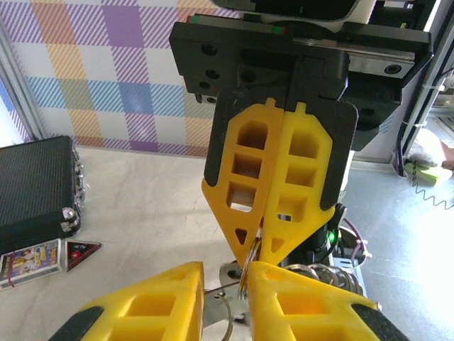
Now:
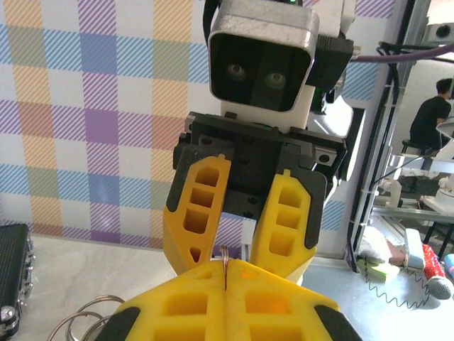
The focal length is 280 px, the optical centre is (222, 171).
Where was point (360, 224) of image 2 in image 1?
[414, 125]
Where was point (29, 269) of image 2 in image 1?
[80, 177]
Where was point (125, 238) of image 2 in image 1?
[163, 147]
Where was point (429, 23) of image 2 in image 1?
out of view
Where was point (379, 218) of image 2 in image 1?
[434, 119]
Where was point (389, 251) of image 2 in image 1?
[444, 154]
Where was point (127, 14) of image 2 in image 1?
out of view
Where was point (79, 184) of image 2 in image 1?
[111, 94]
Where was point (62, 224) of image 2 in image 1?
[102, 136]
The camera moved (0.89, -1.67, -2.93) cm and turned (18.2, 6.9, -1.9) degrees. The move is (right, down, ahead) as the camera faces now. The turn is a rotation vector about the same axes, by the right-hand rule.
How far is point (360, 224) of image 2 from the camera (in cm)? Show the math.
Match in image 1: (414, 125)
Lens distortion: small
Corrected for the turn = (414, 125) rotated by (-18.2, -6.9, 1.9) degrees = (368, 220)
Disparity in x = 368 - 360 = 8 px, too small to triangulate
Depth ≈ 72.1 cm
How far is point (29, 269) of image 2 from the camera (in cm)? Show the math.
Match in image 1: (80, 177)
Lens distortion: small
Corrected for the turn = (80, 177) rotated by (-18.2, -6.9, 1.9) degrees = (22, 268)
Disparity in x = 22 - 29 = -7 px, too small to triangulate
Depth ≈ 58.7 cm
